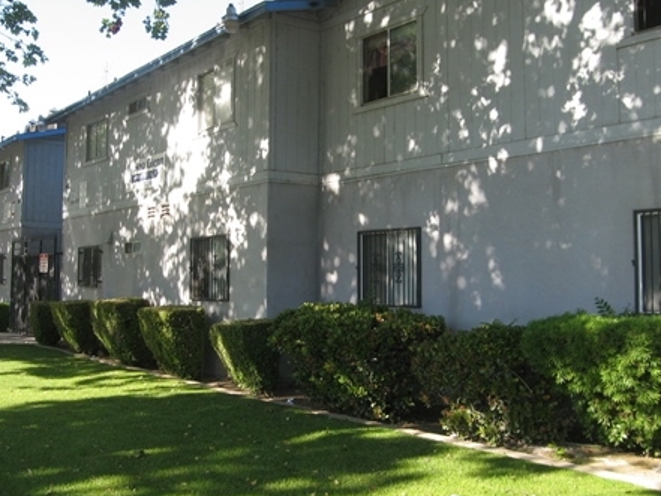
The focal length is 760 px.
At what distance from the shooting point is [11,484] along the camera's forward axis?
6488 millimetres

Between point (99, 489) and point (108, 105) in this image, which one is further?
point (108, 105)

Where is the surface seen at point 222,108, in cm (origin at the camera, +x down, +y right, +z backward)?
(-242, -187, -1314)

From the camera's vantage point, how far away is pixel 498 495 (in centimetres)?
605

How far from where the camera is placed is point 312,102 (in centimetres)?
1235

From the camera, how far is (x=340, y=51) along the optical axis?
39.5 feet

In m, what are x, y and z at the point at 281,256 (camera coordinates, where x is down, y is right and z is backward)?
(0.14, -0.77, -11.79)

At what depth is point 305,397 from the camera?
10727 mm

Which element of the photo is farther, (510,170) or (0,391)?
(0,391)

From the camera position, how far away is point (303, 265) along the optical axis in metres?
12.0

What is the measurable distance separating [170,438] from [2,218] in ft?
62.9

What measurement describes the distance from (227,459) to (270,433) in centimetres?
113

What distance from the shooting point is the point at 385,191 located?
10989mm

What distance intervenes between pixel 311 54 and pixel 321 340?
5.07m

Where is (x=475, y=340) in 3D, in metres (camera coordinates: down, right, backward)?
(1.00, 1.56, -8.25)

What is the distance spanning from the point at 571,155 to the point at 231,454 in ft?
16.1

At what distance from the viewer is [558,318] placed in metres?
7.86

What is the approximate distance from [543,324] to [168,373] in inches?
291

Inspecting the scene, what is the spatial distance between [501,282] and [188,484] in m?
4.60

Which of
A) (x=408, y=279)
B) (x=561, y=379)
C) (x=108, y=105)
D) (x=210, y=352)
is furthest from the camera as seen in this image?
(x=108, y=105)

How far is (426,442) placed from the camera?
7918 mm

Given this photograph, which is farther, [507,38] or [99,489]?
[507,38]

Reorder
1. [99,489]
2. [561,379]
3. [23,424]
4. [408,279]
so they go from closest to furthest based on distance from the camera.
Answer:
1. [99,489]
2. [561,379]
3. [23,424]
4. [408,279]
